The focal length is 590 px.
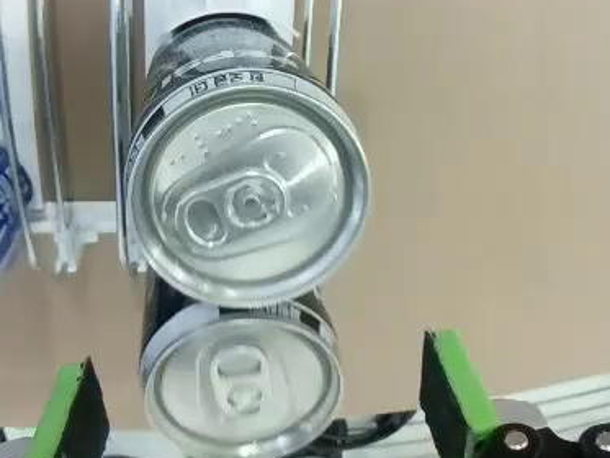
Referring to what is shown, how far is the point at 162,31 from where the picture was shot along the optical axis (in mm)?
239

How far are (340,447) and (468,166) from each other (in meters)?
0.359

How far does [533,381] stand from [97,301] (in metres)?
0.302

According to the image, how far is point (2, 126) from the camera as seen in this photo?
0.241 m

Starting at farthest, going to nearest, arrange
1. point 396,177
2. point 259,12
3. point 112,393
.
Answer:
point 112,393 → point 396,177 → point 259,12

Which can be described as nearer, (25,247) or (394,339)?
(25,247)

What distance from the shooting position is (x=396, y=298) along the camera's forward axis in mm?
337

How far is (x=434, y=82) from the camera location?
0.917 feet

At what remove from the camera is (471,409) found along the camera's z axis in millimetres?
117

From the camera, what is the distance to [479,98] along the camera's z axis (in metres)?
0.288

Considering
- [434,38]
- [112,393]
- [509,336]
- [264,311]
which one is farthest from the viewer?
[509,336]

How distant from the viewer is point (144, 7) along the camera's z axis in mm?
233

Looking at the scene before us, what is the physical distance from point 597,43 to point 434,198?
126mm

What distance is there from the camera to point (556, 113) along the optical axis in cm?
30.1

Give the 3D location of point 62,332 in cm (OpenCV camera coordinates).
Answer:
(-13.4, 6.0, 30.8)

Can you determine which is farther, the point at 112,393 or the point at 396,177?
the point at 112,393

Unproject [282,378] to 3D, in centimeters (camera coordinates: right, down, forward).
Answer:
(-0.6, 3.9, 15.2)

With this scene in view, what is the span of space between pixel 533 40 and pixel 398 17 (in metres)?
0.077

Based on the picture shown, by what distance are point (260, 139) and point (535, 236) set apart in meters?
0.262

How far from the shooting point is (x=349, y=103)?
0.277 meters

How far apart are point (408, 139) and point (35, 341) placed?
0.763 ft

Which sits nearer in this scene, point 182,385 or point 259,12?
point 182,385

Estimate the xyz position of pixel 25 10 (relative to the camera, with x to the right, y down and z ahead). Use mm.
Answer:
(-119, -93, 221)
